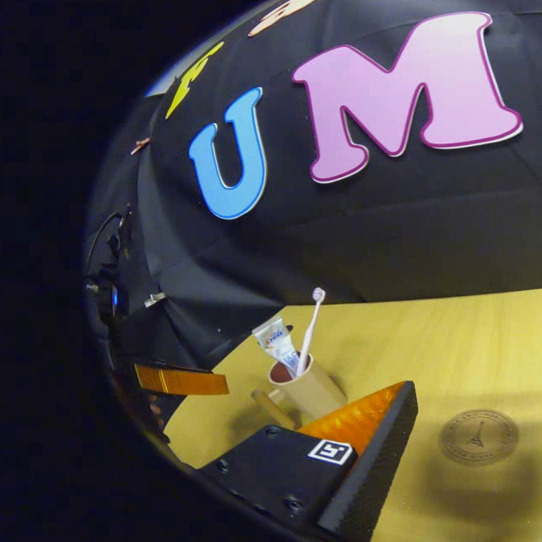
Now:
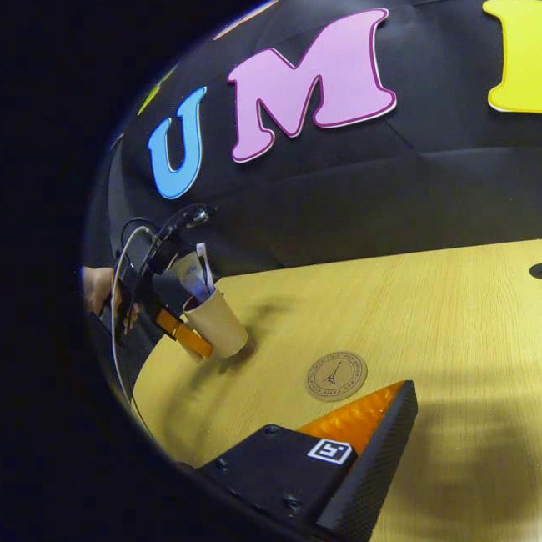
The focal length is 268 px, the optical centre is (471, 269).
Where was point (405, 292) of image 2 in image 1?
[539, 338]
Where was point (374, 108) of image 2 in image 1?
[498, 130]
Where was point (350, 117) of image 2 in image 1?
[469, 139]
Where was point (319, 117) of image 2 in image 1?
[429, 136]
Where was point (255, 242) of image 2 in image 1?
[334, 272]
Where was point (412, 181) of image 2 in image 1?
[536, 215]
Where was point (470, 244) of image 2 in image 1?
out of view
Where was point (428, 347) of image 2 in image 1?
out of view
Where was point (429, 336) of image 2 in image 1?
out of view
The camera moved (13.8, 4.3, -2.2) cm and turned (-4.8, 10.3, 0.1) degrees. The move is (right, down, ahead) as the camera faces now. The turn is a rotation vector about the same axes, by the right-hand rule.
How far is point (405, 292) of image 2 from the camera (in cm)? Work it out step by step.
In image 1: (539, 338)
Lens distortion: too large to triangulate
Estimated depth: about 42.6 cm
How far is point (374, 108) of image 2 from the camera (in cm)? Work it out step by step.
In image 1: (498, 130)
Lens distortion: too large to triangulate
Estimated depth: about 35.4 cm
